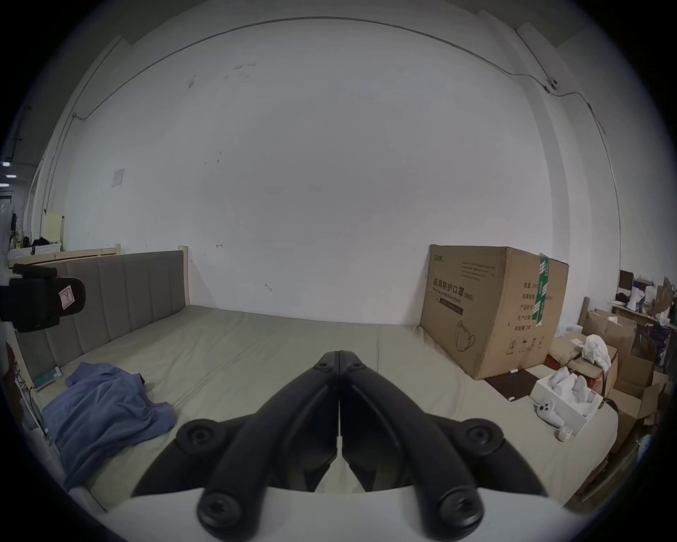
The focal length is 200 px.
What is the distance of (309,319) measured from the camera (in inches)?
43.10

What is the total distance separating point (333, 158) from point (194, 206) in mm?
921

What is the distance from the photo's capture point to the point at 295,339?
0.839 meters

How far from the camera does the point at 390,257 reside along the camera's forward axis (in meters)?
1.098

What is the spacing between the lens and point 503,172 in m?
0.984

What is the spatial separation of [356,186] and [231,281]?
912 mm

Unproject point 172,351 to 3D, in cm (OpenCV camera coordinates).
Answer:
(-62.5, 30.2, 54.2)

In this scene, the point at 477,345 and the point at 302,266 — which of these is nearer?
the point at 477,345

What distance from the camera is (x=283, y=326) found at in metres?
0.970

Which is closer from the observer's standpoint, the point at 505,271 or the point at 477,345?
the point at 505,271

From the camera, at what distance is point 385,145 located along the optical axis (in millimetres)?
1004

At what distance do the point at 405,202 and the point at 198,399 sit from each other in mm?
1253

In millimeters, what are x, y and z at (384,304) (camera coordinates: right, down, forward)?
(269, 191, 1126)

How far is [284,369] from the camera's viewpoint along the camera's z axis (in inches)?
23.93

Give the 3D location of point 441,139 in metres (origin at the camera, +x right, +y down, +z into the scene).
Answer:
(0.660, -0.840, 0.984)

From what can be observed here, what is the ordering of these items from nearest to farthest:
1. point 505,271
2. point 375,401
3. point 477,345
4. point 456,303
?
point 375,401 < point 505,271 < point 477,345 < point 456,303

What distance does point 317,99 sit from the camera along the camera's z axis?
95.3 cm

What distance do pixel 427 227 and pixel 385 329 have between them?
2.062 ft

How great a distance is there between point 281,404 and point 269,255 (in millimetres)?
1089

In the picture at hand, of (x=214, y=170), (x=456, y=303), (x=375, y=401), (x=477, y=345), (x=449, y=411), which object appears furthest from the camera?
(x=214, y=170)

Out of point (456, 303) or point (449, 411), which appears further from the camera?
point (456, 303)

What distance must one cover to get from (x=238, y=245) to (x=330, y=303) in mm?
634

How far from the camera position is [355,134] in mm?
995
